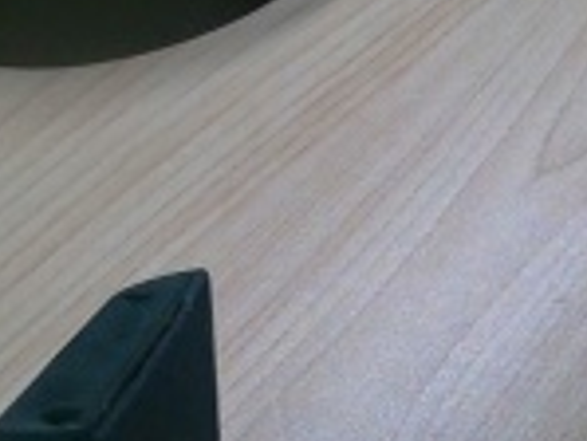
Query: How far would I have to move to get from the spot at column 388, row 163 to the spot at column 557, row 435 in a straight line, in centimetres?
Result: Approx. 7.3cm
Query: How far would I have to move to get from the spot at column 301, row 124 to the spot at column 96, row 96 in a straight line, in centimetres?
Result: Approx. 5.6cm
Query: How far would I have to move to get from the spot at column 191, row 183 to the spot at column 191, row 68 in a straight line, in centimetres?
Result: Approx. 4.1cm
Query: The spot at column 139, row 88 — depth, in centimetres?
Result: Approx. 22.0cm
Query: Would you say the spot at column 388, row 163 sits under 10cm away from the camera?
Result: No
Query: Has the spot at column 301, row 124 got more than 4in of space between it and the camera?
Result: Yes
